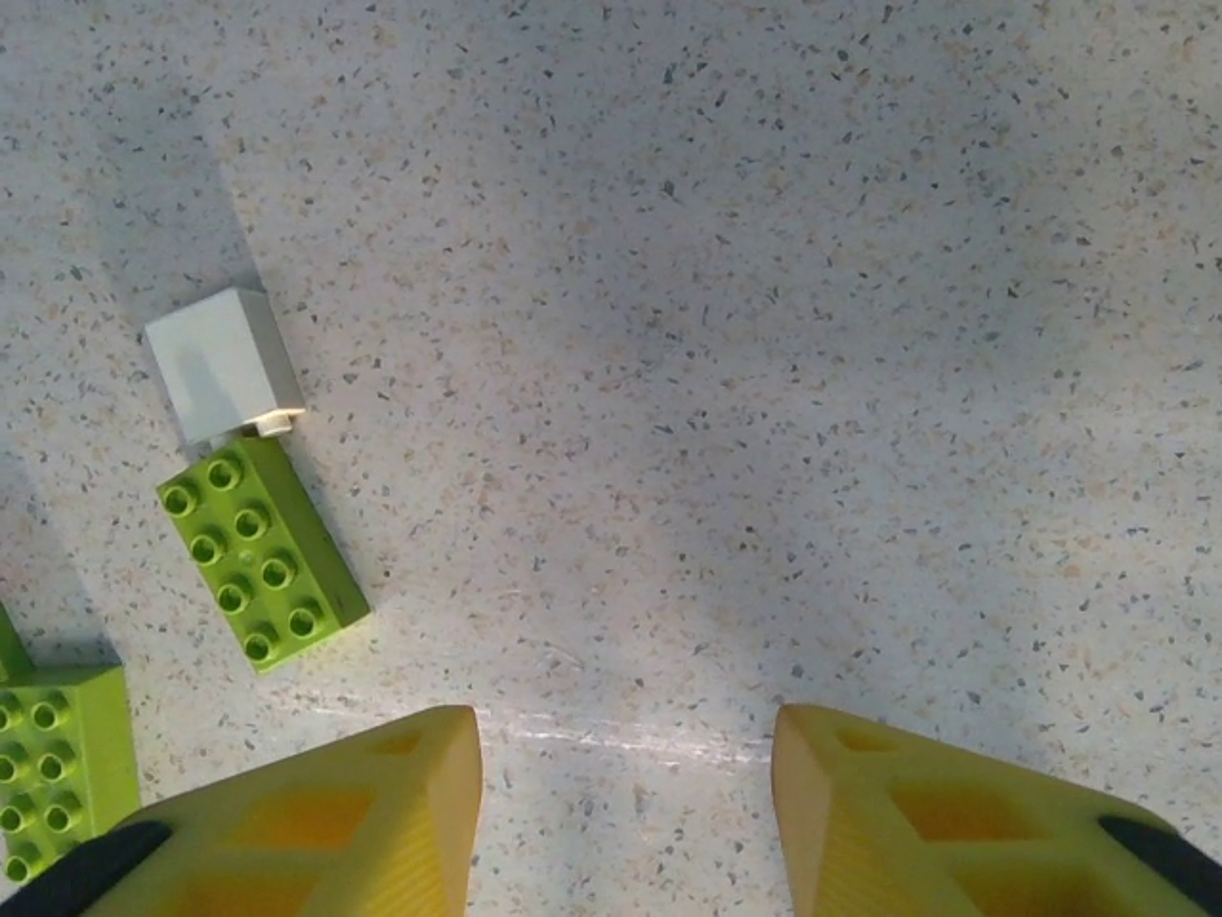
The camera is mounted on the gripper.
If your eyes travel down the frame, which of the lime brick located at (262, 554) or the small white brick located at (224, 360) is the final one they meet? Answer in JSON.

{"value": "the lime brick"}

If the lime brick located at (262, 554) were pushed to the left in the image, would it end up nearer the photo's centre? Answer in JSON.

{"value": "no"}

